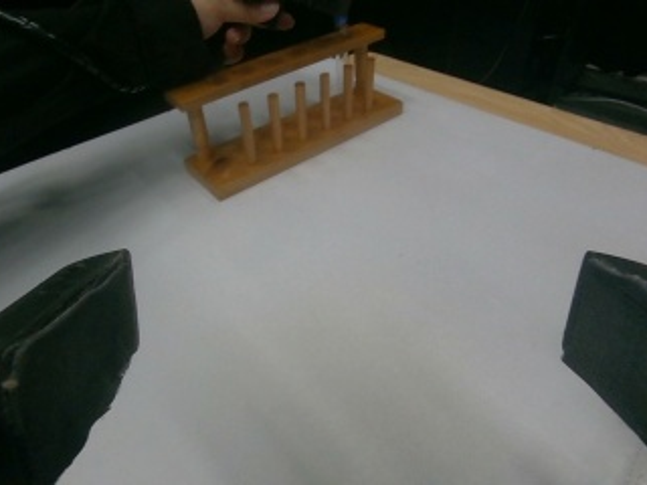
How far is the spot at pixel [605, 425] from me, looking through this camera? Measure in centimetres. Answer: 23 centimetres.
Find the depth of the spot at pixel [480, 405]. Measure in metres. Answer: 0.24 metres.
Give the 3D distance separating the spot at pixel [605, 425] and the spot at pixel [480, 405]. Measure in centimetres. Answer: 6 centimetres.
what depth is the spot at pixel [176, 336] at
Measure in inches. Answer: 11 inches.
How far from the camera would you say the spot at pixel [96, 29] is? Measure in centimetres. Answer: 31 centimetres.
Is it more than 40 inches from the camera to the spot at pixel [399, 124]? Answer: Nope.
